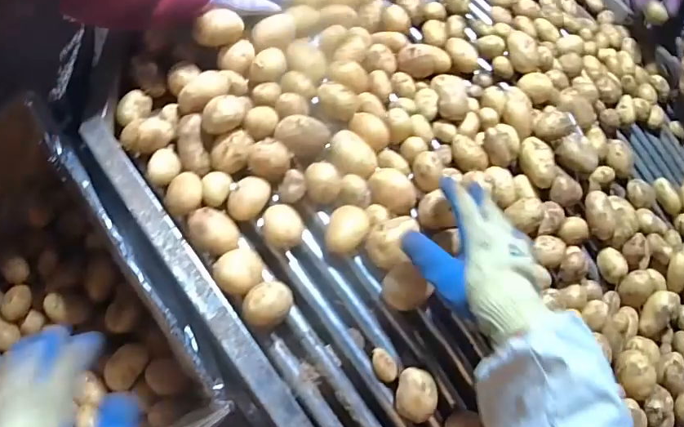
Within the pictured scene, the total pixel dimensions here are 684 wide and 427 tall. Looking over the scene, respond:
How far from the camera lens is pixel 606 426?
1.048 ft

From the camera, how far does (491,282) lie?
41.5cm

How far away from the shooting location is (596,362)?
35.0 cm

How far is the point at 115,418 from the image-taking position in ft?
1.001

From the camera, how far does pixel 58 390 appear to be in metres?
0.285

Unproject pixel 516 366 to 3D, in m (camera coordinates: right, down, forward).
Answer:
(0.139, 0.109, 0.356)

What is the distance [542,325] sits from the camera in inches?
14.40

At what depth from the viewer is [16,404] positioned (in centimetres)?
27.2

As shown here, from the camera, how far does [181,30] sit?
0.574m

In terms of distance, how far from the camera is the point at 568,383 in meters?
0.336
